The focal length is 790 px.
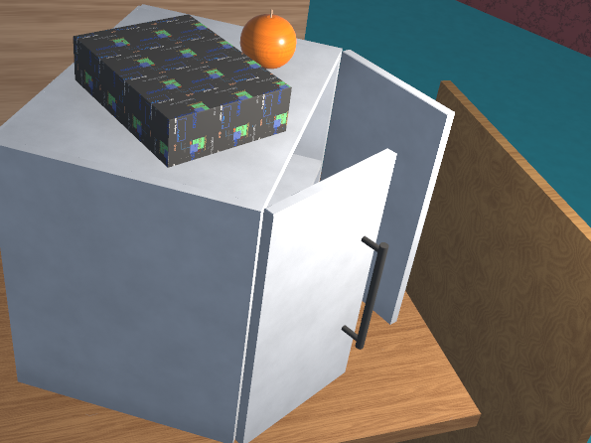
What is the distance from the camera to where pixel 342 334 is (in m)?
1.03

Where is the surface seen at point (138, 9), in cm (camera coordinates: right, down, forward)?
(-22.1, -29.9, 110.6)

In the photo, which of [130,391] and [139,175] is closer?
[139,175]

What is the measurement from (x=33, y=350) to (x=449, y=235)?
823mm

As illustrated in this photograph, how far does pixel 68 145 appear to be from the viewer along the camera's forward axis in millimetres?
818

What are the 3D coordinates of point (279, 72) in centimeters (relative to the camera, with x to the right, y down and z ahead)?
(-2.0, -19.1, 100.7)

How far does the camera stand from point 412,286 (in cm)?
167.4

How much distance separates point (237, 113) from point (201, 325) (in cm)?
23.9

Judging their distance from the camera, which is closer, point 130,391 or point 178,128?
point 178,128

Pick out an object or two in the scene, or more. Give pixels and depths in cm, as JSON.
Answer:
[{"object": "box", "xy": [181, 87], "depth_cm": 82.7}]

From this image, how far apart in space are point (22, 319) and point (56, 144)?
25.4cm

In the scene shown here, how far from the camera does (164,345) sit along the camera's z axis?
915 mm

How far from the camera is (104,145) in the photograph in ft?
2.71

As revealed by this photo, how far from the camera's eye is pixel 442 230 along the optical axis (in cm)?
153.0

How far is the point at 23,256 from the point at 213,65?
0.30 m

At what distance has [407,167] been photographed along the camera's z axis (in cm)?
105.6

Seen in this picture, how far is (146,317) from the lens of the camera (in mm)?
896
